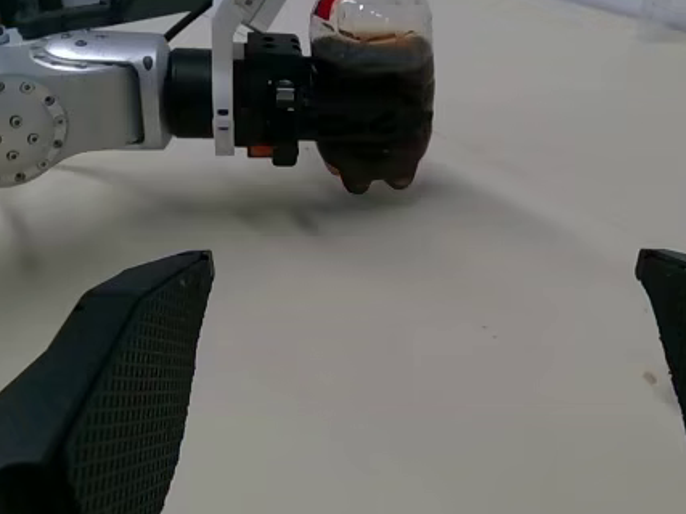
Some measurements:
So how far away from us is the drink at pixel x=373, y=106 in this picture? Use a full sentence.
From the viewpoint of this photo, the drink at pixel x=373, y=106 is 13.0 inches away.

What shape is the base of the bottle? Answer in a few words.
Rounded, with several bumpy lobes

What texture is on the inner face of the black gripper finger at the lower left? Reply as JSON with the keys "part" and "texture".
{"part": "inner face of the lower left gripper finger", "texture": "grid of small raised squares"}

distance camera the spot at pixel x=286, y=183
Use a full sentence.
The camera is separated from the spot at pixel x=286, y=183 by 15.3 inches.

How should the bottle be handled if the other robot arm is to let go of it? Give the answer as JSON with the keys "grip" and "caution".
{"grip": "hold it firmly around the sides without crushing the plastic", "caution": "support it before the other arm releases it, and keep it upright"}

